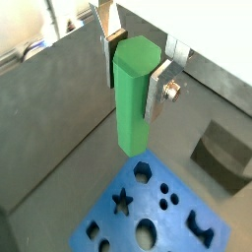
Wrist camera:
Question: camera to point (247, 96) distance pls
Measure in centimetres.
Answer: about 51.8 cm

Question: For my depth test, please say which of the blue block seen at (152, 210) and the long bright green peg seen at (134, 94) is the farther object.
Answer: the blue block

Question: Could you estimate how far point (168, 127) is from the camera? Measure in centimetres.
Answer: about 47.5 cm

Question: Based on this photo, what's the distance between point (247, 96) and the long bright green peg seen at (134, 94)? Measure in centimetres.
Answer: about 57.4 cm

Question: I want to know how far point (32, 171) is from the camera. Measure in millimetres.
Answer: about 375 mm

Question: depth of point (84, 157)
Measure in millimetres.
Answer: about 430 mm

